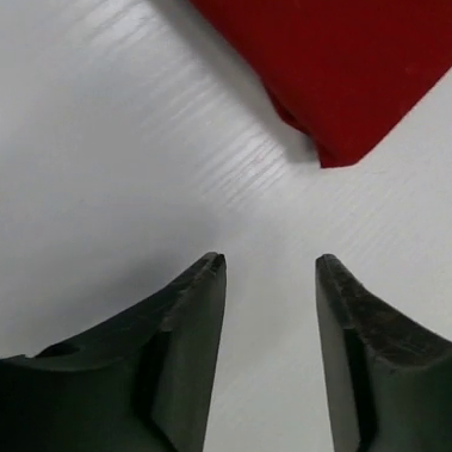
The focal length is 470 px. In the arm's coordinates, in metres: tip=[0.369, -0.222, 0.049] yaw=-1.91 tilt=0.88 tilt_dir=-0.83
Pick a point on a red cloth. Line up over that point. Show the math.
Red cloth: at (350, 11)
Going straight down, the gripper lands at: (226, 239)
Gap right in the picture ≈ 0.043 m
Gap up in the picture ≈ 0.084 m
Picture right, in the arm's axes = (cos(yaw), sin(yaw)) = (cos(-1.91), sin(-1.91)) = (-0.333, -0.943)
Picture up, in the arm's axes = (-sin(yaw), cos(yaw)) = (0.943, -0.333)
Move = gap right × picture right + gap up × picture up = 0.043 × (-0.333, -0.943) + 0.084 × (0.943, -0.333) = (0.065, -0.069) m
Goal = tip + move = (0.369, -0.222) + (0.065, -0.069) = (0.434, -0.291) m
Length of the move = √(0.065² + (-0.069)²) = 0.095 m
Lined up already (within 0.02 m)? 0.095 ≥ 0.02, so no
